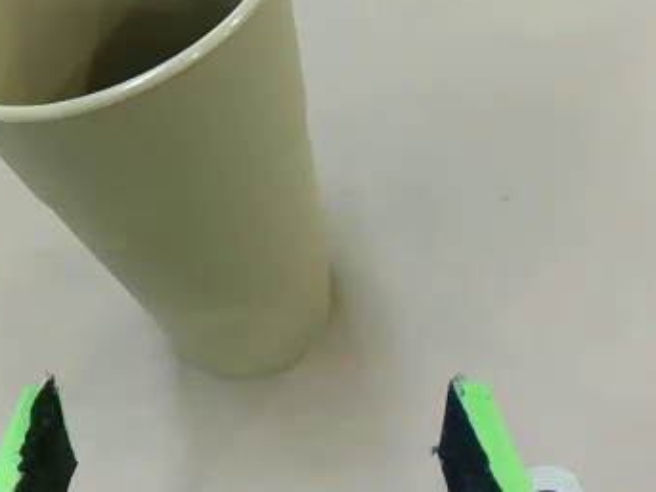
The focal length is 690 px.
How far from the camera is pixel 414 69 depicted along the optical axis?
12.98 inches

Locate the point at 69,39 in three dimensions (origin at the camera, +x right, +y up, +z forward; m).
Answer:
(-0.075, 0.060, 0.187)

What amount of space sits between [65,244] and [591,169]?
0.237 m

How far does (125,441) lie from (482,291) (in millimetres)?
147

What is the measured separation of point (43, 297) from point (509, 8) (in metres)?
0.272

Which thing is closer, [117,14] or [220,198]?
[220,198]

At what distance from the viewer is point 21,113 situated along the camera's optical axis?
12.3 centimetres

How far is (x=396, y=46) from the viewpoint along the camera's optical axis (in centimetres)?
34.0

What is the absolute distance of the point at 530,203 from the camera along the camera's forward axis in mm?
281

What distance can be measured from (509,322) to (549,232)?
0.043 m

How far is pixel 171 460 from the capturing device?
0.800 feet

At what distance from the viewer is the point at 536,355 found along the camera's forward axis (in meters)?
0.248

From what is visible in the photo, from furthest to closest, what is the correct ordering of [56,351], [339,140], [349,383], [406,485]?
[339,140], [56,351], [349,383], [406,485]

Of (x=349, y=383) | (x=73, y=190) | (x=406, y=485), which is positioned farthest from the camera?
(x=349, y=383)

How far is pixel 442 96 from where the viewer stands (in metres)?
0.318

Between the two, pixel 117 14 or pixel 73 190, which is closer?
pixel 73 190

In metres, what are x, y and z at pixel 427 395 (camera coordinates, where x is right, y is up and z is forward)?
(0.036, -0.054, 0.246)

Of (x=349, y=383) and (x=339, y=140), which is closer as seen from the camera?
(x=349, y=383)

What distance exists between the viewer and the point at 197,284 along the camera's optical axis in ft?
0.617

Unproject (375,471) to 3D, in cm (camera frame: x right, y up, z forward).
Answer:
(1.8, -7.8, 23.3)

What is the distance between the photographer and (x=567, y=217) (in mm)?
275

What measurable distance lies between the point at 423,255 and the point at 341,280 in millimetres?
34

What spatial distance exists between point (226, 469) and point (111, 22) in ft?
0.516
